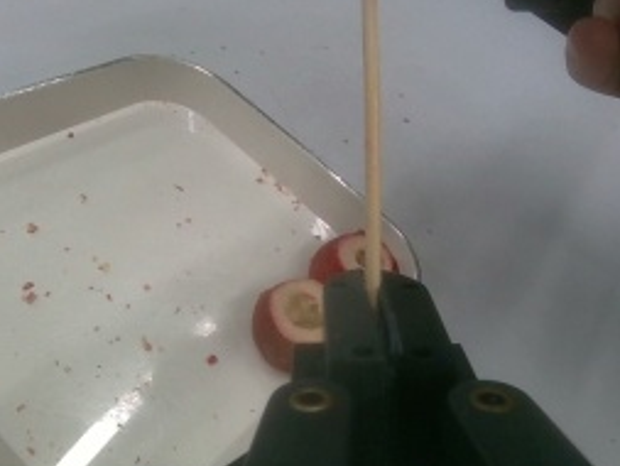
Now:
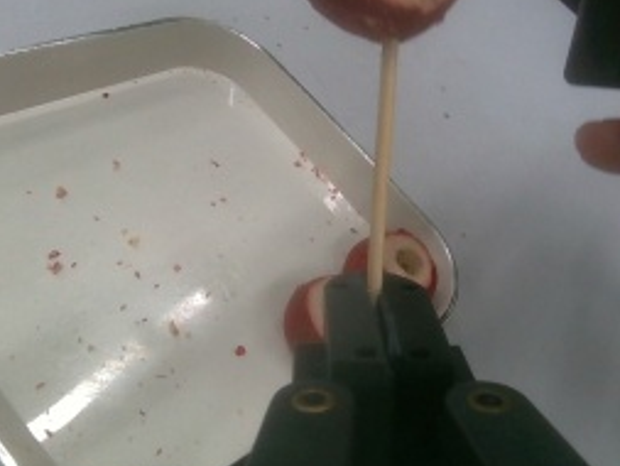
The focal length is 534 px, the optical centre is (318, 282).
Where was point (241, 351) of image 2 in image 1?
[213, 360]
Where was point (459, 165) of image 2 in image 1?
[421, 166]
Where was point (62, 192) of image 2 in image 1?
[33, 228]
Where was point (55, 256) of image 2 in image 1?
[29, 287]
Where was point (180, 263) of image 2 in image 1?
[149, 283]
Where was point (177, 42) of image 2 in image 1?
[135, 79]
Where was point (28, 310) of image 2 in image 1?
[5, 339]
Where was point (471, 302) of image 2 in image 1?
[441, 295]
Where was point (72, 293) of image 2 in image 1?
[47, 319]
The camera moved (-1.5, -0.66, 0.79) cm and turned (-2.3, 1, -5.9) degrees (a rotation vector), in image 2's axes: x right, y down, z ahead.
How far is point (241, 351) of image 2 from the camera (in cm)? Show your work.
Match in image 1: (213, 360)
Lens distortion: small
Corrected for the turn = (213, 360) rotated by (2.3, -1, 5.9) degrees = (197, 327)
Disparity in x = 197 - 241 = -44 px
Pixels from centre = 197 - 318 = -121 px
Depth = (focal length × move right - pixels from centre × move ahead) / disparity = (534 × (-1.5) - (-121) × 0.79) / (-44) = (-801 - (-95.59)) / (-44) = -705.41 / (-44) = 16.0 cm
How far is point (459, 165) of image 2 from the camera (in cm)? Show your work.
Match in image 1: (421, 166)
Lens distortion: small
Corrected for the turn = (421, 166) rotated by (2.3, -1, 5.9) degrees = (425, 155)
Disparity in x = 425 - 459 = -34 px
Pixels from centre = 425 - 318 = 107 px
Depth = (focal length × move right - pixels from centre × move ahead) / disparity = (534 × (-1.5) - 107 × 0.79) / (-34) = (-801 - 84.53) / (-34) = -885.53 / (-34) = 26.0 cm
